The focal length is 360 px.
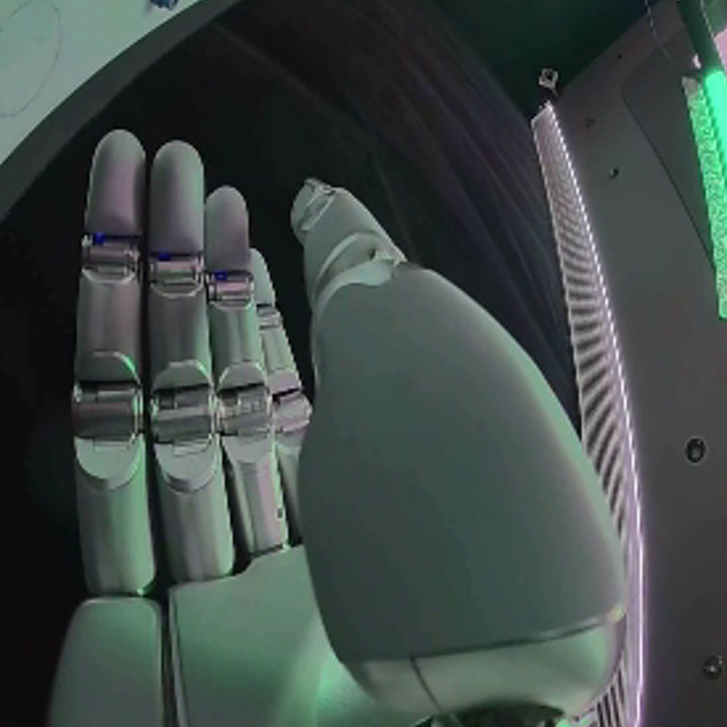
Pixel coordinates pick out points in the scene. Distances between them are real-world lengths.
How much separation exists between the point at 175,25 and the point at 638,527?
1704 mm

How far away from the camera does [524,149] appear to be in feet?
6.965

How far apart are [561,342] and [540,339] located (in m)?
0.265

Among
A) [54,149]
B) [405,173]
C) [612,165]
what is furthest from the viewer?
[612,165]

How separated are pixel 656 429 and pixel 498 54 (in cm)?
239.7

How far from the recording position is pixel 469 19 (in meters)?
2.100

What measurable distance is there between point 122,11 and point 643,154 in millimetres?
2354

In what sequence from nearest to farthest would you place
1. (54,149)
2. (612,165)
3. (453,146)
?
(54,149)
(453,146)
(612,165)

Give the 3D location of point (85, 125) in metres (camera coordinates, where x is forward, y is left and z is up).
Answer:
(0.249, 0.269, 0.181)

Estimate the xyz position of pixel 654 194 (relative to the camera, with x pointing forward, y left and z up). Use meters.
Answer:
(1.431, -1.541, 0.681)

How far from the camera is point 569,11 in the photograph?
1.860m

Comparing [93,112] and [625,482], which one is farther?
[625,482]

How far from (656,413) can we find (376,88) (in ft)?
4.876

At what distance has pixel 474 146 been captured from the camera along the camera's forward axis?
1497 millimetres

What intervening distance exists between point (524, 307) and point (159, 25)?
1407 millimetres

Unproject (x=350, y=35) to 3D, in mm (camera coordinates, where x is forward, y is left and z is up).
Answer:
(1058, 40, 934)

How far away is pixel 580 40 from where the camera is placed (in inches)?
78.59

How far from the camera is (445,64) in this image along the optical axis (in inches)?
63.42

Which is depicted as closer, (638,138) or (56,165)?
(56,165)

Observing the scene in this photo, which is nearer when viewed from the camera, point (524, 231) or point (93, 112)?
point (93, 112)

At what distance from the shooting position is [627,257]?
59.48 inches

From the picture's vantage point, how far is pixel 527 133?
236.1cm

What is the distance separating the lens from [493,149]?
166.7cm
